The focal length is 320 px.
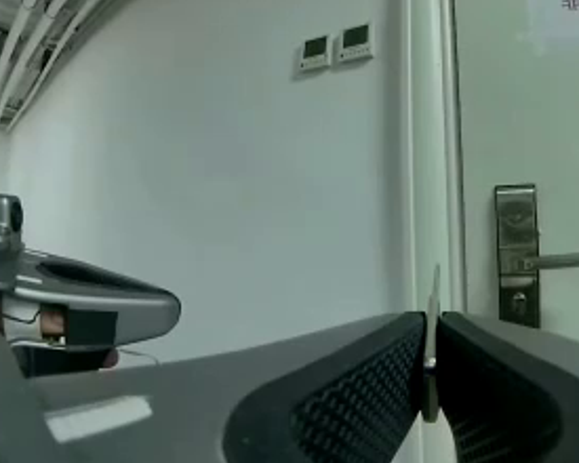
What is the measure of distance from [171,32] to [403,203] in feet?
3.816

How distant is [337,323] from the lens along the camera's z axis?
0.667m

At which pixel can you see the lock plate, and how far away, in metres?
(514, 253), 0.419 metres

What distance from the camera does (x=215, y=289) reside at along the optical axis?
3.042ft

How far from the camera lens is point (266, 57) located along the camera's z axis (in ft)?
2.616

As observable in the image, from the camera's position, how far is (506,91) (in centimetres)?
41.1

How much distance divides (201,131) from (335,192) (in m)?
0.519

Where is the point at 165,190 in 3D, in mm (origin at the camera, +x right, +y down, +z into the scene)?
(-404, -121, 1098)

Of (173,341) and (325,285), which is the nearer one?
(325,285)

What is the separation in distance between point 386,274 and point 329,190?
20.9cm

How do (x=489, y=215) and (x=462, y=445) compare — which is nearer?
(x=462, y=445)

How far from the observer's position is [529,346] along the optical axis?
0.232 ft

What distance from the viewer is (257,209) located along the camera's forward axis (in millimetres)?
806

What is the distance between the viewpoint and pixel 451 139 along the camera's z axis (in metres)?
0.485

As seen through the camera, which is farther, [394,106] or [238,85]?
[238,85]

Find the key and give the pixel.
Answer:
(428, 356)

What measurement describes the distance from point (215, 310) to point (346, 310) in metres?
0.421

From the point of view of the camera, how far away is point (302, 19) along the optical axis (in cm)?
72.0

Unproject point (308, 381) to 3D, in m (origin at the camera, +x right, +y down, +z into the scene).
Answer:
(0.003, 0.035, 0.076)
